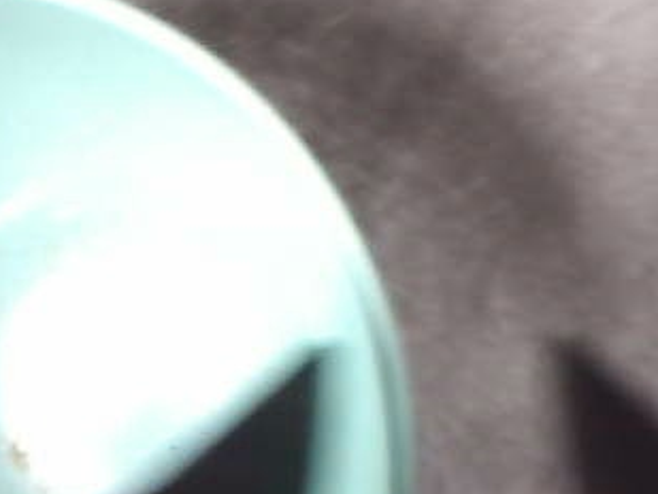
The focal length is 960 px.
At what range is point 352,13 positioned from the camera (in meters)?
0.163

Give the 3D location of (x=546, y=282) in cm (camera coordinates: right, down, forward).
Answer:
(3.5, 0.6, 15.5)

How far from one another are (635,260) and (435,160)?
37 millimetres

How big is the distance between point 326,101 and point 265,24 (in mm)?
18

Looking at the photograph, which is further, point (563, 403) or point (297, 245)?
point (297, 245)

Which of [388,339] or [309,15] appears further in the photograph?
[309,15]

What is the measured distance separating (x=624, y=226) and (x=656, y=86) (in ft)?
0.077

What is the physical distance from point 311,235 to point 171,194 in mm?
26

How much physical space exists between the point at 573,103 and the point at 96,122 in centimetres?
7.5

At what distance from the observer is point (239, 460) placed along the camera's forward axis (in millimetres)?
94

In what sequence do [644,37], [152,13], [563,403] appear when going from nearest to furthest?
[563,403]
[644,37]
[152,13]

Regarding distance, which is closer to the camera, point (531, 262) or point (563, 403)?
point (563, 403)

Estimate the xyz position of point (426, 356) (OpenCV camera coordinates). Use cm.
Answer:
(1.6, 1.8, 16.0)

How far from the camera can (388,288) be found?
16.2 cm

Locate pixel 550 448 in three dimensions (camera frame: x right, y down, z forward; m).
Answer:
(0.035, 0.032, 0.155)

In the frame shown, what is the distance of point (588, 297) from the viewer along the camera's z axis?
0.503 feet

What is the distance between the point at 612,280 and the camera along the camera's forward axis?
152 mm

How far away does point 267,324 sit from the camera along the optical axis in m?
0.160

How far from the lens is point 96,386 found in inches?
6.66

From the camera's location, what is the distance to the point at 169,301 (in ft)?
0.543

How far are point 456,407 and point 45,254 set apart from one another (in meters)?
0.073

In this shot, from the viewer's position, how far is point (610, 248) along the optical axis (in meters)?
0.152

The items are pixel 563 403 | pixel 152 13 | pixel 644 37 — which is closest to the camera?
pixel 563 403
